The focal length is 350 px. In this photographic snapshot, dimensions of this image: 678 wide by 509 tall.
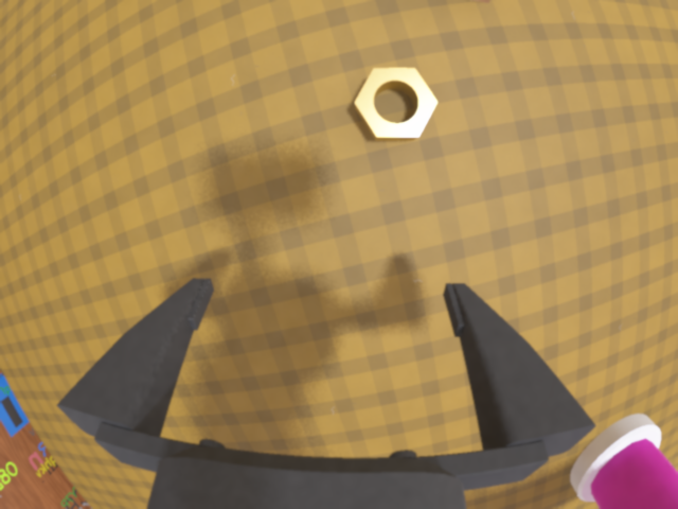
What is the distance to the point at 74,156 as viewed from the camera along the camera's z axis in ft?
0.57

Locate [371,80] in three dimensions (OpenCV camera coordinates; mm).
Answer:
(14, -77, 140)

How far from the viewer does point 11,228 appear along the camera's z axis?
0.630 feet

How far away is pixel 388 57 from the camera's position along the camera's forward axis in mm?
152

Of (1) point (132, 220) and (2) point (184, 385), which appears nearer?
(1) point (132, 220)

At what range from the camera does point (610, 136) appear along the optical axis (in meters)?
0.15

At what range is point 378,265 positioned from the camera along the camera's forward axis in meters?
0.18

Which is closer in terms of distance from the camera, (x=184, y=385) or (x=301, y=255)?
(x=301, y=255)

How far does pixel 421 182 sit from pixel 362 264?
51 millimetres

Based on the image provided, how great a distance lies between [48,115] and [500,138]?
0.29m

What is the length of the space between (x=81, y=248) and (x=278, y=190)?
0.483 ft

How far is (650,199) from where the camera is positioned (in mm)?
154

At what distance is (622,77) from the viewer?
13.9 centimetres

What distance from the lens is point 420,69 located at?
0.499 ft

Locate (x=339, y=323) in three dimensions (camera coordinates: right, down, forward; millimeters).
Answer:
(0, 38, 185)

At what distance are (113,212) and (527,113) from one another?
0.24 metres
